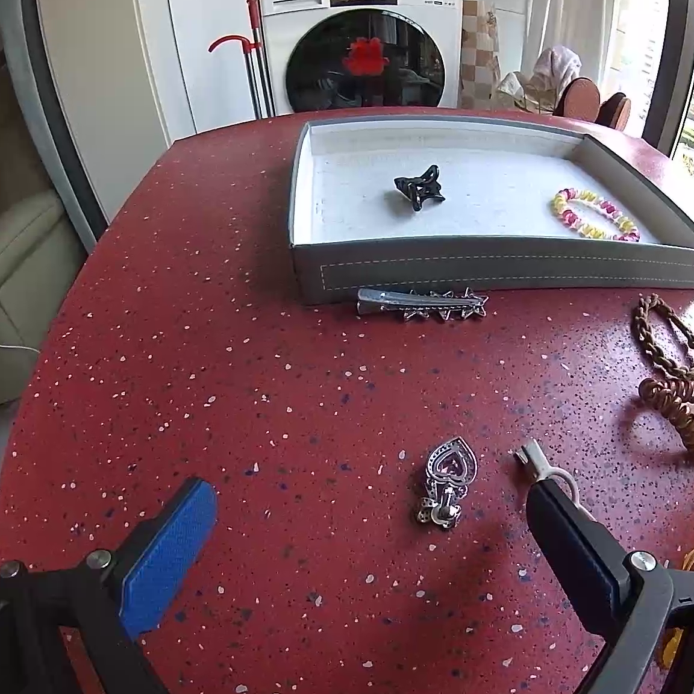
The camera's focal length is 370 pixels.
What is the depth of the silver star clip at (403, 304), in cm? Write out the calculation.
True span ≈ 6.2 cm
Edges: (356, 304), (485, 305)
Span in the image = √((485 − 356)² + (305 − 304)²) = 129 px
Depth = focal length × true span / span in the image = 370 × 6.2 / 129 = 17.8 cm
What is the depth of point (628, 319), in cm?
17.3
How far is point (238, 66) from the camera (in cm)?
77.2
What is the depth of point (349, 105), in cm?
93.8
